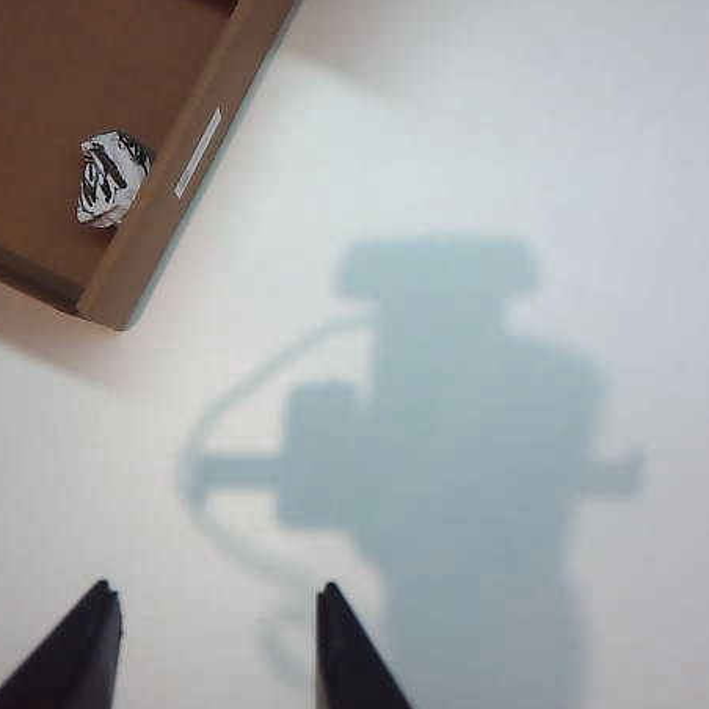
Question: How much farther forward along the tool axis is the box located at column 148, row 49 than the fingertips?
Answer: ~12.3 inches.

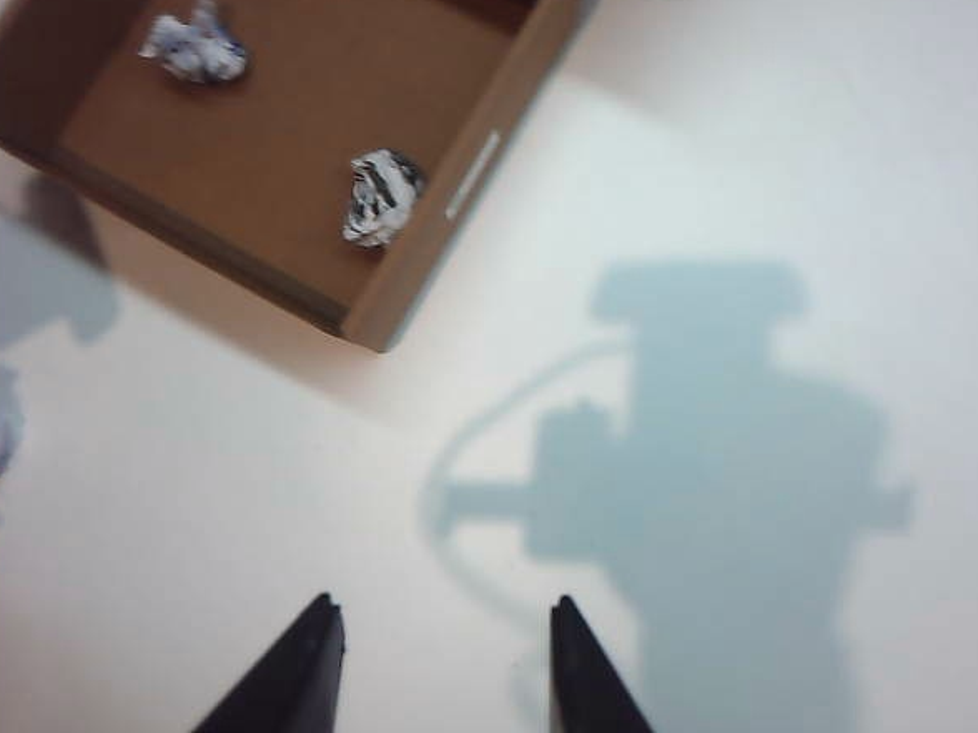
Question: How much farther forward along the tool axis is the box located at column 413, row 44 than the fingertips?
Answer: ~12.8 inches.

